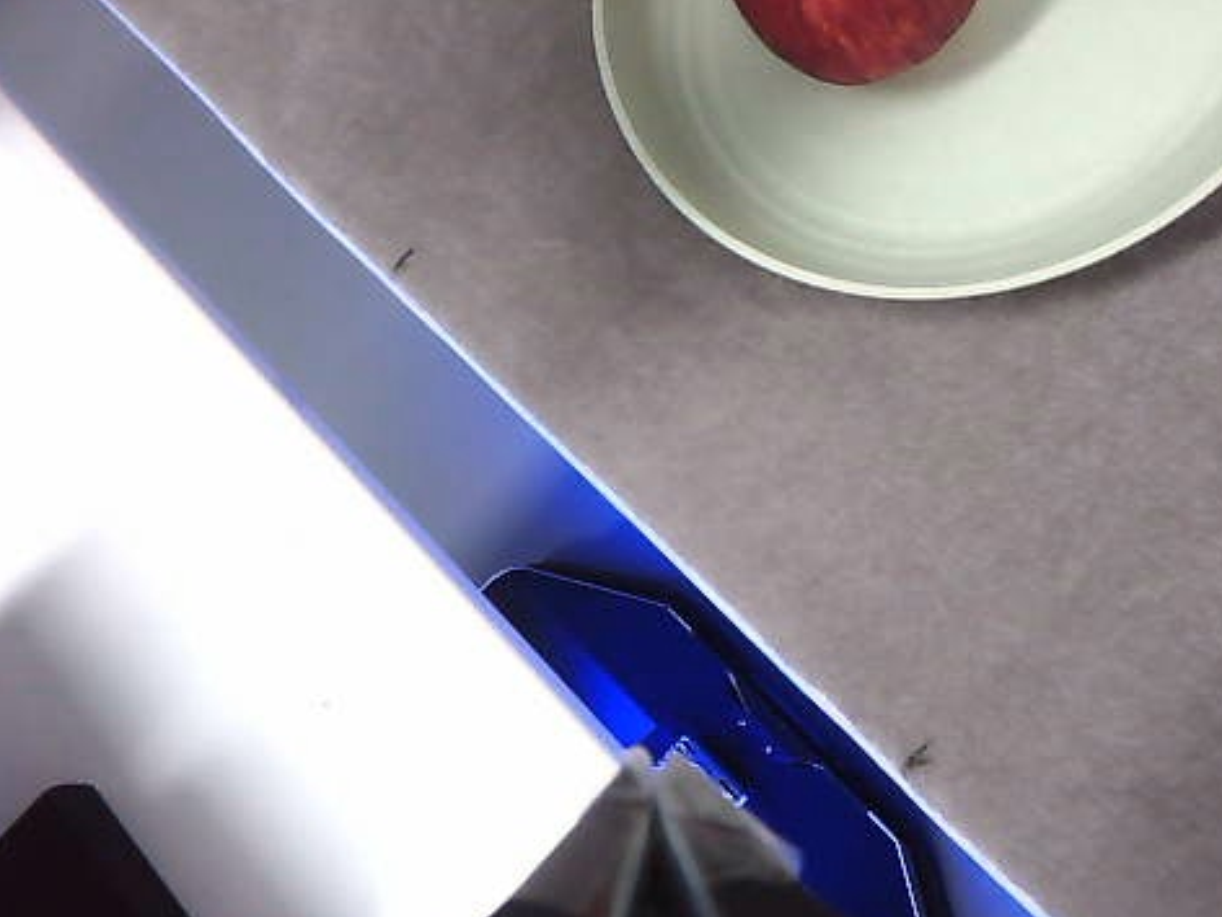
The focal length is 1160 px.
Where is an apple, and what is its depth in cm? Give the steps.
Pixel: (850, 6)
Edges: (744, 16), (966, 16)
Size in pixels = 966 - 744 = 222 px
Real size ≈ 5.9 cm
Distance = focal length × real size / size in pixels = 1160 × 5.9 / 222 = 30.8 cm
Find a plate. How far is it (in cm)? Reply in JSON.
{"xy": [1026, 159], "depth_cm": 32.2}
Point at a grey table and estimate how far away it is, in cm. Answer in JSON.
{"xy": [1104, 622], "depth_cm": 30.3}
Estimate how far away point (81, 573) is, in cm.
38.5
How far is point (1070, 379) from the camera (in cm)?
31.5
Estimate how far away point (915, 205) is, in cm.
32.8
